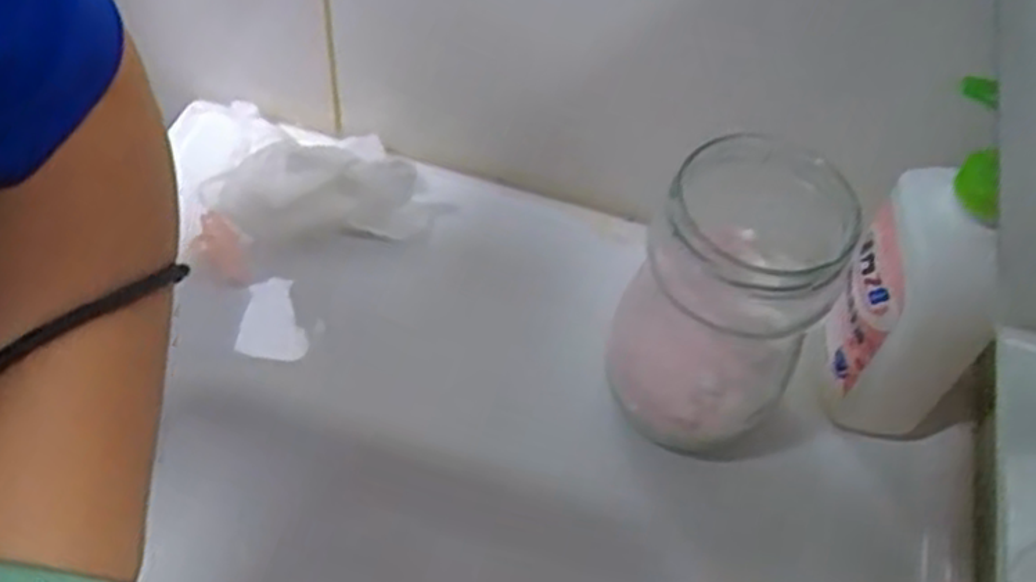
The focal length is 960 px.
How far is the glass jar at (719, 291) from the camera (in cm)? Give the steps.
Edges: (804, 148), (663, 446)
Real size: about 14.9 cm
Size in pixels = sqrt((804 - 663)^2 + (446 - 148)^2) = 330 px
Distance from the camera = focal length * real size / size in pixels = 960 * 14.9 / 330 = 43.3 cm
